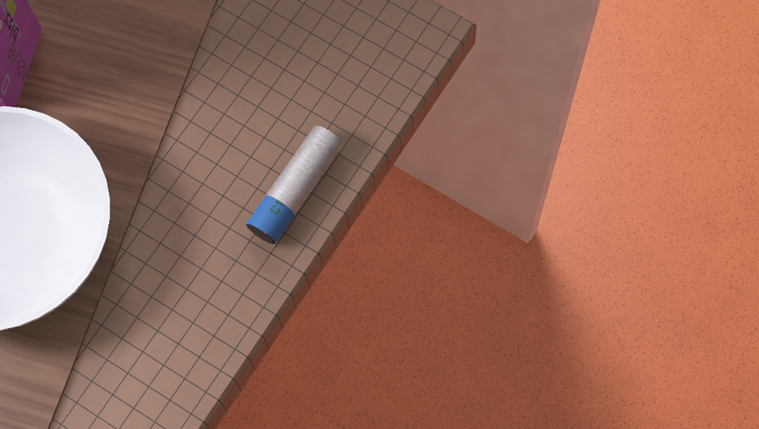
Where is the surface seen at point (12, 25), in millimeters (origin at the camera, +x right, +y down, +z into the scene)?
(-191, -99, 720)

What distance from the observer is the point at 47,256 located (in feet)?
2.352

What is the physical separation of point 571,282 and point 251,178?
901mm

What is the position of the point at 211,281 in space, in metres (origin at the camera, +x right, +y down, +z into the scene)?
(-0.087, 0.035, 0.718)

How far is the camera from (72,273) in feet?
2.312

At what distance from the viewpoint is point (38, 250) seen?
2.356 feet

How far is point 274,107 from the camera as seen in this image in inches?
29.50

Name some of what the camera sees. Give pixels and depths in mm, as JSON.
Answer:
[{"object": "battery", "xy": [294, 184], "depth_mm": 715}]

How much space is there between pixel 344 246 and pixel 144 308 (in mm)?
894

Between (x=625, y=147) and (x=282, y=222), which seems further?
(x=625, y=147)

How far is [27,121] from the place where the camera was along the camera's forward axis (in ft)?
2.344

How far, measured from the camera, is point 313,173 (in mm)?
720

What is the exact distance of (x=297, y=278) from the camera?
2.354ft

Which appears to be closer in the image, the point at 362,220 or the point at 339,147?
the point at 339,147

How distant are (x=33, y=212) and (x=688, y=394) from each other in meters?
0.989

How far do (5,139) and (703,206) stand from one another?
41.55 inches

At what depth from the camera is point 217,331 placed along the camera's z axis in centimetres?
70.9
